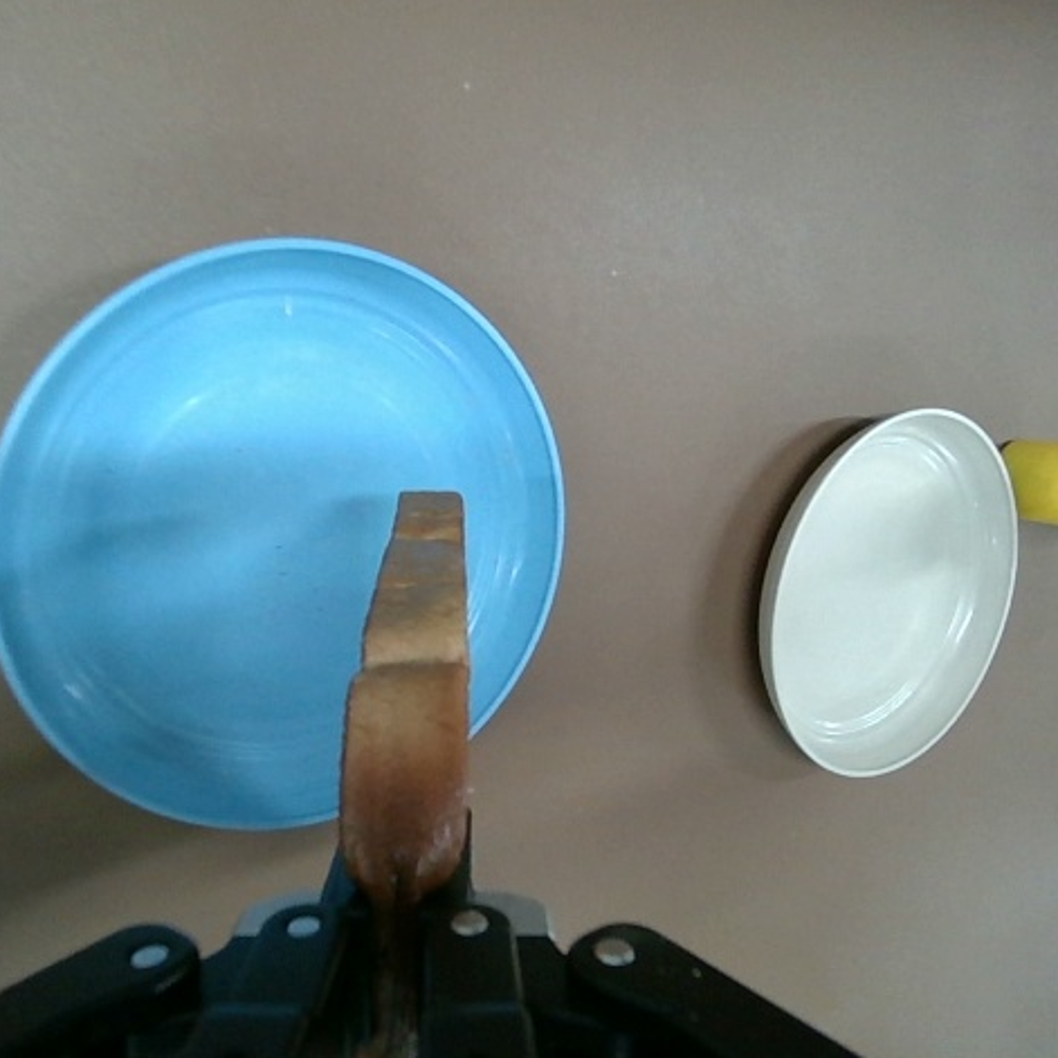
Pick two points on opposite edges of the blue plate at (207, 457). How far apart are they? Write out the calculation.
Real size ≈ 20.0 cm
Opposite edges: (11, 683), (524, 372)
Size in pixels = √((524 − 11)² + (683 − 372)²) = 600 px
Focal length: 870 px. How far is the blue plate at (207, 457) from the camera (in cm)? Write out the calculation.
Distance = focal length × real size / size in pixels = 870 × 20.0 / 600 = 29.0 cm
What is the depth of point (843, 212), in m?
0.42
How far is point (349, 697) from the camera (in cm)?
13.2
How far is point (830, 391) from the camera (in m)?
0.44
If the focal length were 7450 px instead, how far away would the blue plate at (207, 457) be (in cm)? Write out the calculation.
Distance = focal length × real size / size in pixels = 7450 × 20.0 / 600 = 248.3 cm
